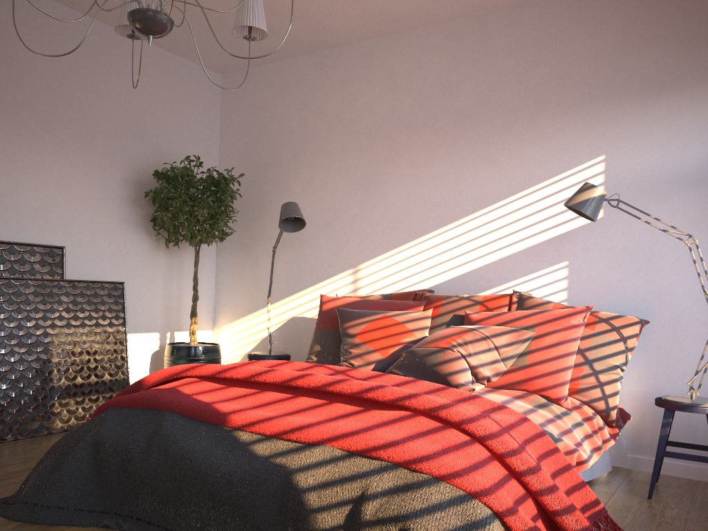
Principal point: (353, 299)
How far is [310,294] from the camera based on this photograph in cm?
492

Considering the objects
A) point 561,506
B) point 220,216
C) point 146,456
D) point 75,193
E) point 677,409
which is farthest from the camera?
point 220,216

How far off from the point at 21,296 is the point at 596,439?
3.47m

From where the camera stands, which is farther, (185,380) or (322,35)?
(322,35)

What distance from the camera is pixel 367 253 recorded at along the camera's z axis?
4.63 metres

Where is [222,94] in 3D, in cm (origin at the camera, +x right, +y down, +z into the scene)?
(-117, -184, 549)

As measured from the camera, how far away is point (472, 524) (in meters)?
1.71

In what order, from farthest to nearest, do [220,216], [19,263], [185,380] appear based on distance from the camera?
1. [220,216]
2. [19,263]
3. [185,380]

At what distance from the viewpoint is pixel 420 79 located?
4.41m

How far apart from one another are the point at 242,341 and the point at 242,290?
1.46ft

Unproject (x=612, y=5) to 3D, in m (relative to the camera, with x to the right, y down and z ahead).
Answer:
(1.56, -1.77, 3.70)

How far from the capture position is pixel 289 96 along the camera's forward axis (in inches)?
199

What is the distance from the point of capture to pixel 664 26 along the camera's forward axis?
354cm

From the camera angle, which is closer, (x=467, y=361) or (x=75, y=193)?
(x=467, y=361)

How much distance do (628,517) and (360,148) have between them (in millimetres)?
3103

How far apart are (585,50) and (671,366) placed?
1.98m

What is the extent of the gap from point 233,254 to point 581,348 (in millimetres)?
3156

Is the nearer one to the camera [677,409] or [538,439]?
[538,439]

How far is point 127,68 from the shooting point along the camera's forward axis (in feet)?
15.4

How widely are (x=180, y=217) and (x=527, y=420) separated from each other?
3128mm

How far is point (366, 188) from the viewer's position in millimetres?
4643

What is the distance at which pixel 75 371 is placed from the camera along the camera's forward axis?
4140 mm

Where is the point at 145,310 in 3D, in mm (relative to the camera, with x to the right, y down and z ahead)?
(-1664, 93, 4888)
